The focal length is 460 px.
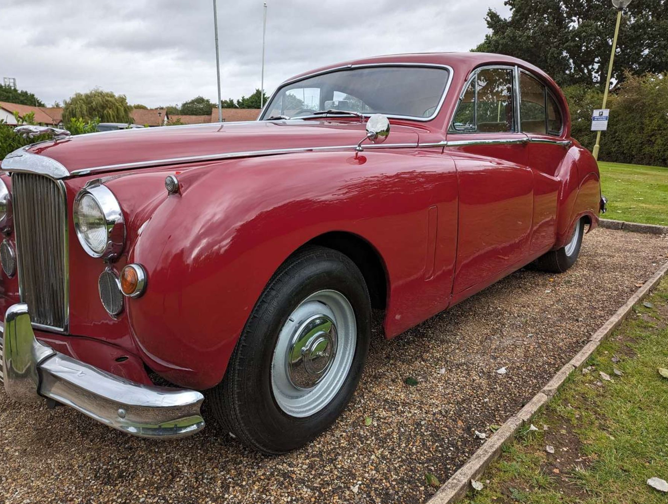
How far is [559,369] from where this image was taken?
2.58 m

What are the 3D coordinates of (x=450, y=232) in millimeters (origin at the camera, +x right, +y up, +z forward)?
(593, 99, 2333)

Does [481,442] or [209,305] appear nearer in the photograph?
[209,305]

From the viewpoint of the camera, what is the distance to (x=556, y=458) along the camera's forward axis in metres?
1.86

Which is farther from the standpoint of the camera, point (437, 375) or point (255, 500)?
point (437, 375)

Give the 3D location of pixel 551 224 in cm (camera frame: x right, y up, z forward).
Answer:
(167, 21, 355)

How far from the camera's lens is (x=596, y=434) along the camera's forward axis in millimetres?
1995

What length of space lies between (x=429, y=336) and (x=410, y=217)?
1.14 metres

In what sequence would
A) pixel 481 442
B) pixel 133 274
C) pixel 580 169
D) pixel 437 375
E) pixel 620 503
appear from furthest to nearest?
pixel 580 169
pixel 437 375
pixel 481 442
pixel 620 503
pixel 133 274

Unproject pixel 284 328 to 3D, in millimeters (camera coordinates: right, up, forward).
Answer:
(-185, -287, 1730)

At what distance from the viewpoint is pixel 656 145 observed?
721 inches

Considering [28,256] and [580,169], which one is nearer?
[28,256]

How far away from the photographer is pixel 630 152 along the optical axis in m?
19.6

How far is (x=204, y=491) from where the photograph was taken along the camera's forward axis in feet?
5.42

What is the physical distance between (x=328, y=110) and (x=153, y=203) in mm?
1624

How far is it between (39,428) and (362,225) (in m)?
1.64

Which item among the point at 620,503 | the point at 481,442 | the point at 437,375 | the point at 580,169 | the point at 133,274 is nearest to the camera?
the point at 133,274

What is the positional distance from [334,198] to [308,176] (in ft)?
0.42

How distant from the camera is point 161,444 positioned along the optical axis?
6.25 ft

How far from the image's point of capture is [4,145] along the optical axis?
5.32 m

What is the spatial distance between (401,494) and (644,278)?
3.62 meters

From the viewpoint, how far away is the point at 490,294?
3765 mm

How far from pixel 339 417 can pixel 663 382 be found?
1741 mm
